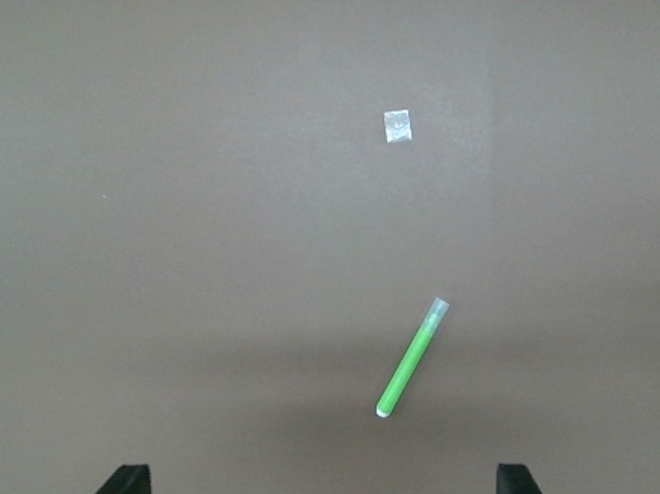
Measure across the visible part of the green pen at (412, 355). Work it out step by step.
Real size: about 13.1 cm
Opposite edges: (379, 416), (443, 300)
Apparent size = sqrt((443 - 379)^2 + (416 - 300)^2) = 132 px
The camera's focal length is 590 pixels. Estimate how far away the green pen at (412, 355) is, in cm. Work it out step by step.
Depth = focal length * real size / apparent size = 590 * 13.1 / 132 = 58.6 cm
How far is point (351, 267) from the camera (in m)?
0.578
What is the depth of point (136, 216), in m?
0.582
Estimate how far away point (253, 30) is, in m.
0.564
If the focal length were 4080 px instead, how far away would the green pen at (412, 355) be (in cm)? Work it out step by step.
Depth = focal length * real size / apparent size = 4080 * 13.1 / 132 = 404.9 cm
